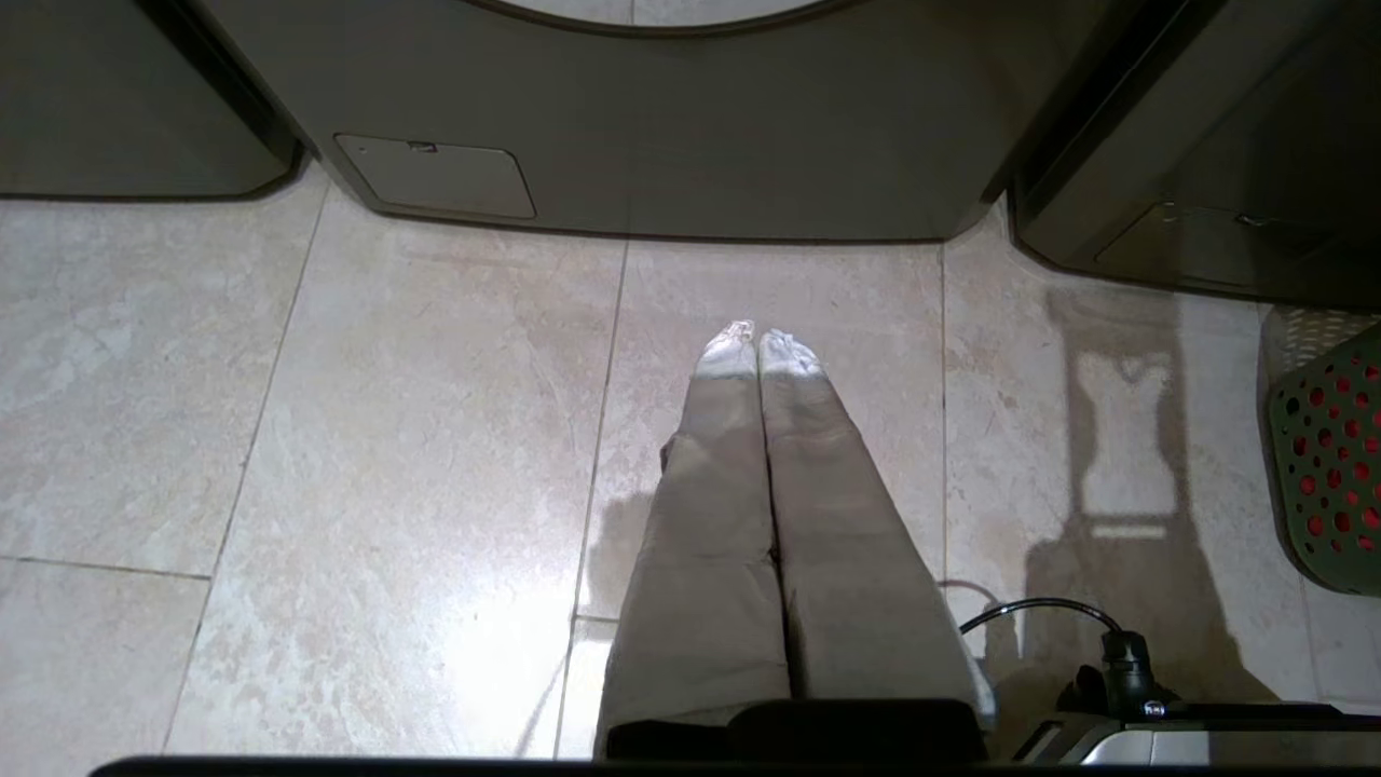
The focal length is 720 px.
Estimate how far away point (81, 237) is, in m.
0.75
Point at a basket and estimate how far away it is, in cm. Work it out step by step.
Location: (1331, 474)
Opposite edges: (1321, 354), (1321, 584)
Apparent span = 584 - 354 = 230 px
True span: about 20.4 cm
Depth = focal length * true span / apparent span = 720 * 20.4 / 230 = 63.9 cm
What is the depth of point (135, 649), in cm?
65.0
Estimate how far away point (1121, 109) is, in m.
0.55
